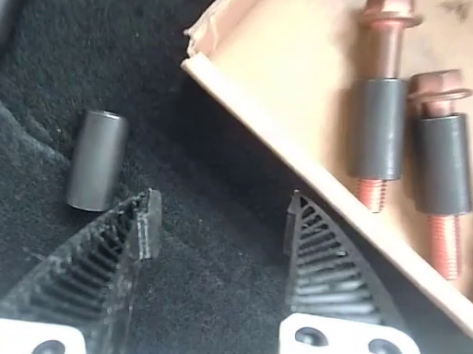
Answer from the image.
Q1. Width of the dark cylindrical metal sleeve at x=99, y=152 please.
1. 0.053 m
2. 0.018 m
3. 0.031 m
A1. 2.

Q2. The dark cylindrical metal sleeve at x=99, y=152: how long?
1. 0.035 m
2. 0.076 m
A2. 1.

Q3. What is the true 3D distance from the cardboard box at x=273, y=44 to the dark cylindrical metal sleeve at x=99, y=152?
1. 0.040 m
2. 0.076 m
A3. 2.

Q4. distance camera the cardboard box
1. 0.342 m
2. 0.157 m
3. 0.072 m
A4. 2.

